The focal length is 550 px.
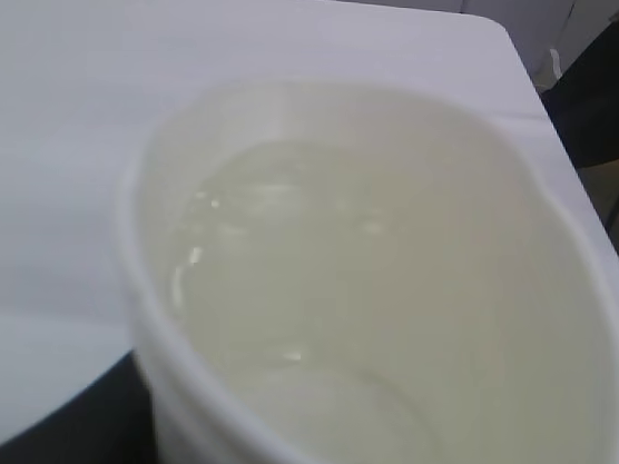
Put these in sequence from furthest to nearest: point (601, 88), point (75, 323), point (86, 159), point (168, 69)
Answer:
point (601, 88) > point (168, 69) > point (86, 159) > point (75, 323)

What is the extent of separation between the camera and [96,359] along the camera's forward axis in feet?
0.705

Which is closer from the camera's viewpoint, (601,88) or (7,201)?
(7,201)

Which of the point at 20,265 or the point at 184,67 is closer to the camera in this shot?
the point at 20,265

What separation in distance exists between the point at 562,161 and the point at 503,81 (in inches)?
3.95

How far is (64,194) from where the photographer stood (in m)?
0.282

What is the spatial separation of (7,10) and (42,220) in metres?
0.259

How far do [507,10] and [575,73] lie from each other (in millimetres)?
282

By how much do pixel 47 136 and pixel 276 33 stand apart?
0.678 ft

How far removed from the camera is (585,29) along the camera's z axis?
126.0cm

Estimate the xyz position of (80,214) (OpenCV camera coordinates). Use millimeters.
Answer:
(-114, -9, 272)

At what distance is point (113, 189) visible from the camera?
0.287m

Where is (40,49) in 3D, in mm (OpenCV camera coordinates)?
(-193, -131, 388)

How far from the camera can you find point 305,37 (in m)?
0.442

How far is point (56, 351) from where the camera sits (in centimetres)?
21.6

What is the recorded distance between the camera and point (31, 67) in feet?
1.212

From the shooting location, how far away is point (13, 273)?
24.1cm
